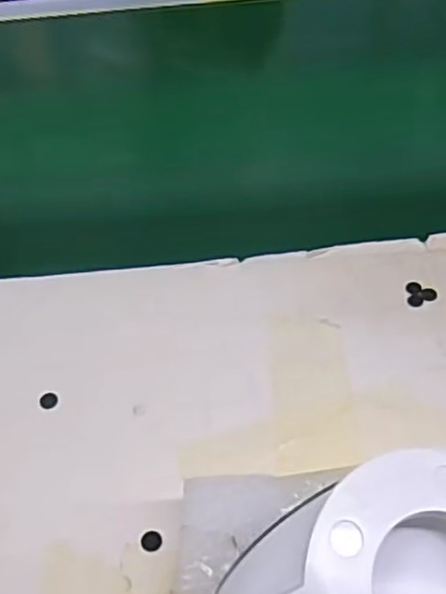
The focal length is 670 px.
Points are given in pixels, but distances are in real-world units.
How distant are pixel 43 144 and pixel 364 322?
0.991m

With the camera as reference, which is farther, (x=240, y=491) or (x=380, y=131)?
(x=380, y=131)

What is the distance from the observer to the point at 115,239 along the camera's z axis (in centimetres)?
131.7

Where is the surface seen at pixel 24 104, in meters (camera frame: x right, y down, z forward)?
(-0.354, -0.342, 1.227)

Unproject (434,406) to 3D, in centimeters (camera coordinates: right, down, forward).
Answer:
(11.7, 6.1, 36.9)

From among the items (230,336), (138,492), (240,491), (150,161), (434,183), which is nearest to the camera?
(240,491)

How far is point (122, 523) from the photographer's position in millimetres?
338

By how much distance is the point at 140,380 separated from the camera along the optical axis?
1.297 feet

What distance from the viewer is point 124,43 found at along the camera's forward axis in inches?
47.28

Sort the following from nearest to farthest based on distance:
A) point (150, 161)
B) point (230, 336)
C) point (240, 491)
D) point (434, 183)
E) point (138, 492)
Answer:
1. point (240, 491)
2. point (138, 492)
3. point (230, 336)
4. point (434, 183)
5. point (150, 161)

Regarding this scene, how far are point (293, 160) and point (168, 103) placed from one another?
0.249m

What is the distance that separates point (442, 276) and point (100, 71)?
0.972 m

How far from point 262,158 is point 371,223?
0.230m

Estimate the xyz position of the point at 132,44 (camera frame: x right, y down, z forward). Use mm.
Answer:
(-156, -435, 1192)

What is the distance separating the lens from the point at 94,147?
1.279 metres

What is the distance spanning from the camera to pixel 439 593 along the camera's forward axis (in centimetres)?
21.1

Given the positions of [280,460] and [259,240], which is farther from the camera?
[259,240]

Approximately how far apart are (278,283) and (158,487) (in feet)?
0.501

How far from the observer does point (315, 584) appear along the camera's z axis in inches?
7.32

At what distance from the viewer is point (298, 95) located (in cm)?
117.4

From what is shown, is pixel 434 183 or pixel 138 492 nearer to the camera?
pixel 138 492

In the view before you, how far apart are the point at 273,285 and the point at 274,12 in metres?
0.837

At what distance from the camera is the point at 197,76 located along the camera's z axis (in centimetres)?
121.2
